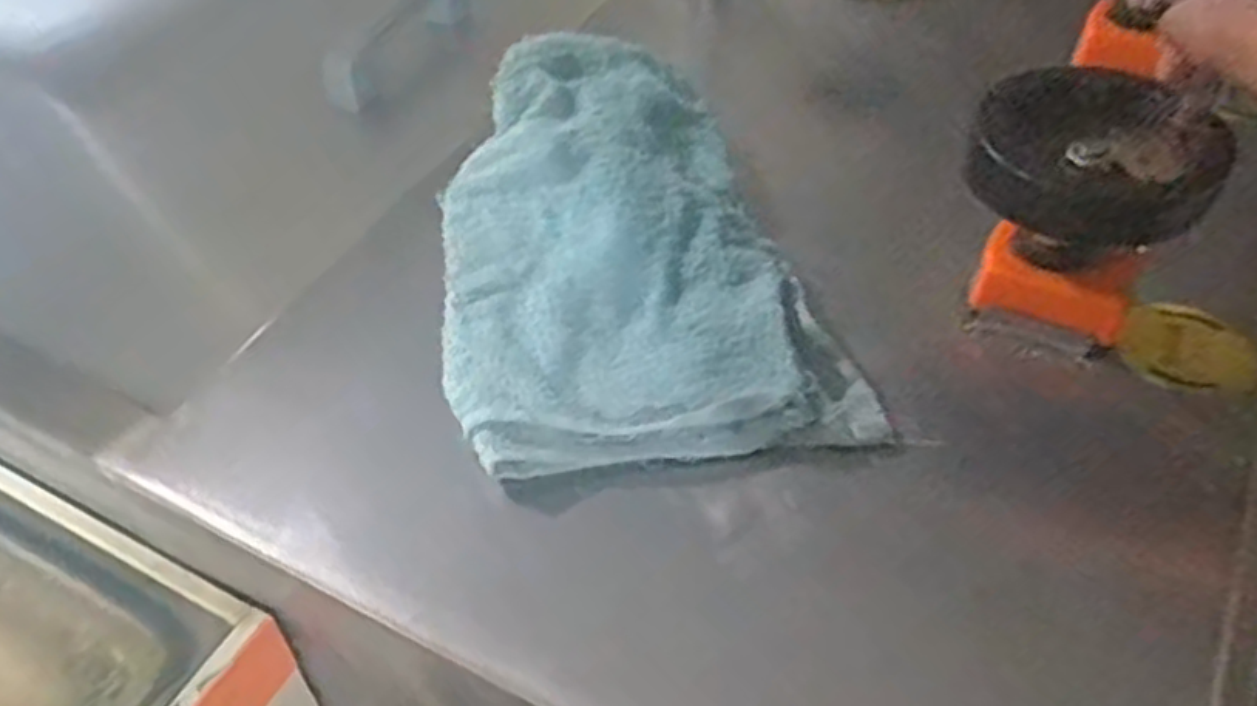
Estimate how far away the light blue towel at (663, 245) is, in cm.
50.5
